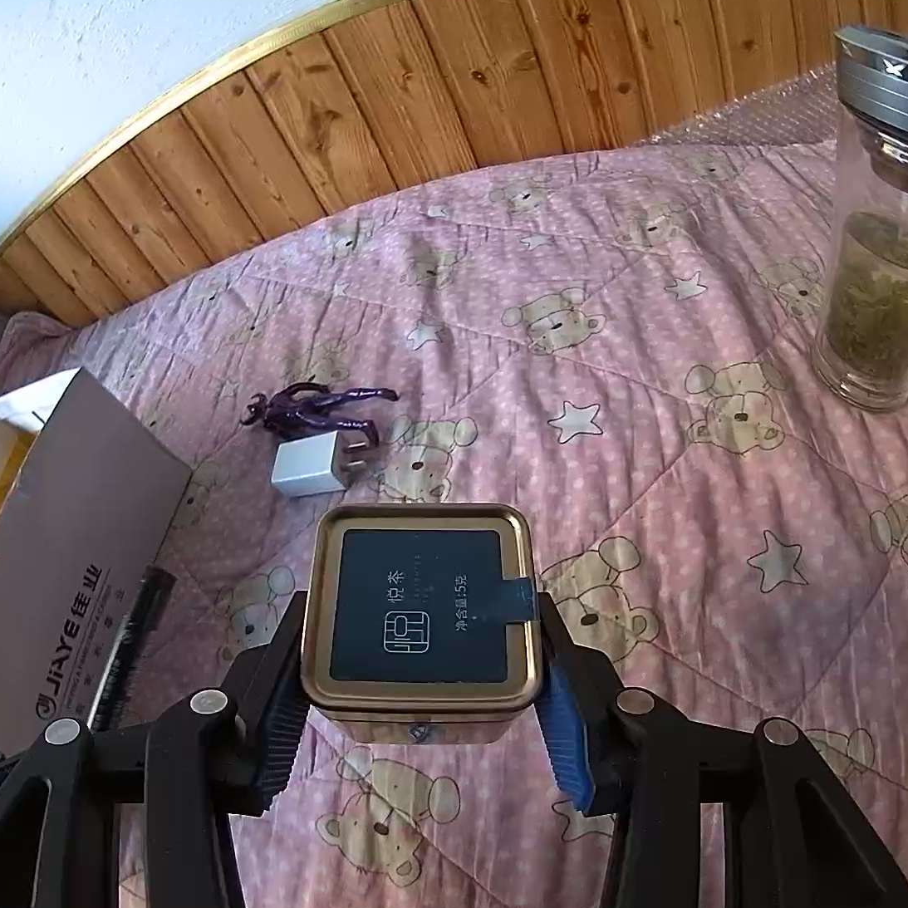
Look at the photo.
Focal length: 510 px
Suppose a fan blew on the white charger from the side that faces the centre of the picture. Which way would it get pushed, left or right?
left
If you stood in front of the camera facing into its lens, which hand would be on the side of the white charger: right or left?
right
